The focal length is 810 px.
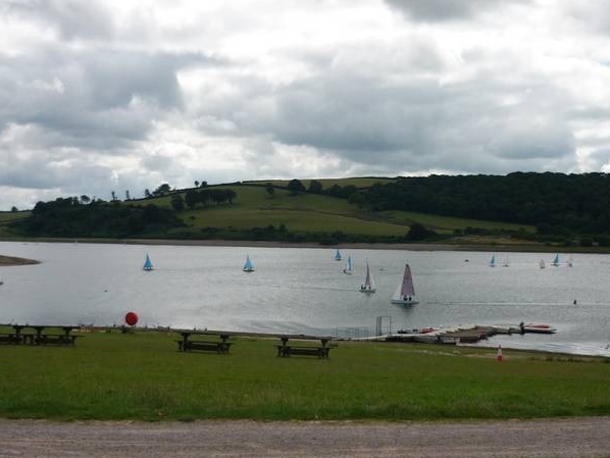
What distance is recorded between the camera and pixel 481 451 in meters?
12.4

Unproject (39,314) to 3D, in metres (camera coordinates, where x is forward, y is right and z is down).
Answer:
(71.02, -23.24, 7.56)

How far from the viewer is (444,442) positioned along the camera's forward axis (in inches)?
514

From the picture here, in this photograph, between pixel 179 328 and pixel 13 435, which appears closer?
pixel 13 435

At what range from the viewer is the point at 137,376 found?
20.3 metres

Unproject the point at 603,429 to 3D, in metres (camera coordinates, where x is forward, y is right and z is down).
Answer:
(14.51, 5.43, 3.67)

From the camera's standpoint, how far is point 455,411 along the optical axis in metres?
15.7

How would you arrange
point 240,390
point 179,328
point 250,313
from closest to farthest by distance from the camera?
point 240,390 < point 179,328 < point 250,313

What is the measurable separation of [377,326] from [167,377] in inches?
1697

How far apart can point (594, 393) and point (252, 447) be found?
34.9ft

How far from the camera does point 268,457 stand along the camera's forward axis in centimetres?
1175

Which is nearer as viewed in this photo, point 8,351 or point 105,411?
point 105,411

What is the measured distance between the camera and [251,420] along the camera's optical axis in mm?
14699

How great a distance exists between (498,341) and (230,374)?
40.2m

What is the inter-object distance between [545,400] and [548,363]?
16.6 metres

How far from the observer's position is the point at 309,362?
91.3ft

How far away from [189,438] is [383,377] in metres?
10.1

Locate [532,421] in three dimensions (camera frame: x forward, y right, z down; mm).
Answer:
(15267, 4361, 3696)

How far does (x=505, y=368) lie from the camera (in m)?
28.8

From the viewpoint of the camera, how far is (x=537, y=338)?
2440 inches

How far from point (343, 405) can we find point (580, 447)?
15.6 ft

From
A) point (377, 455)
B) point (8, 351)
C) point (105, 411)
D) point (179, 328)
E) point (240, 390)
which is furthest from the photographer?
point (179, 328)

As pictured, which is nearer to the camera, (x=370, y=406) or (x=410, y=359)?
(x=370, y=406)
